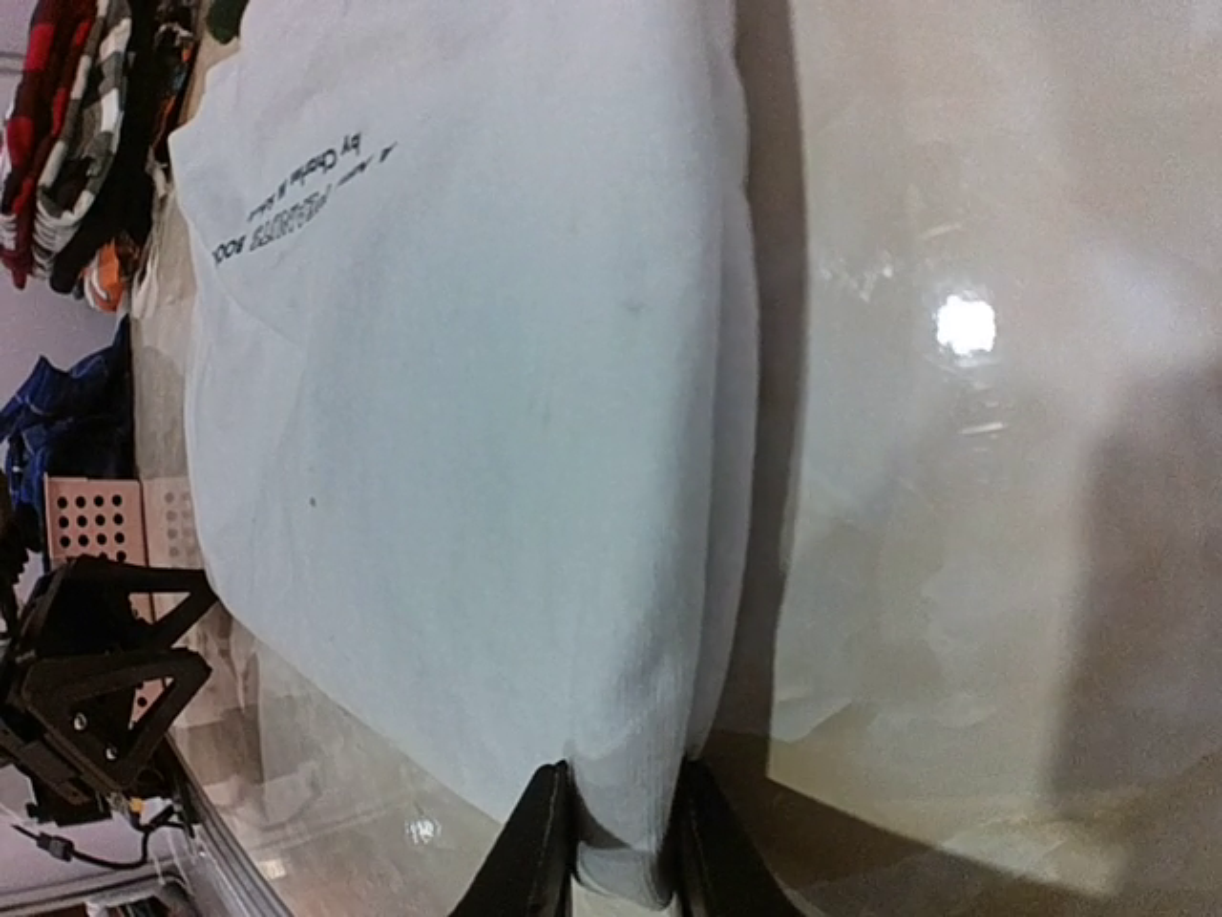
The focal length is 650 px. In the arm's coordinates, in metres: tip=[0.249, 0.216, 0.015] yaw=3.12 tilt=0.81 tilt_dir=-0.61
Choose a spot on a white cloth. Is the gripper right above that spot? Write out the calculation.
White cloth: pixel (472, 381)
Going straight down, the gripper lands at: (621, 791)
Gap right in the image: about -0.039 m
Gap up in the image: about 0.066 m
Image right, in the arm's axes = (cos(yaw), sin(yaw)) = (cos(3.12), sin(3.12)) = (-1.000, 0.022)
Image up, in the arm's axes = (-sin(yaw), cos(yaw)) = (-0.022, -1.000)
Move = gap right * image right + gap up * image up = -0.039 * (-1.000, 0.022) + 0.066 * (-0.022, -1.000) = (0.038, -0.067) m
Target = tip + move = (0.249, 0.216) + (0.038, -0.067) = (0.287, 0.149) m
Distance to move = sqrt(0.038^2 + (-0.067)^2) = 0.077 m
Lined up (within 0.02 m)? 0.077 >= 0.02, so no
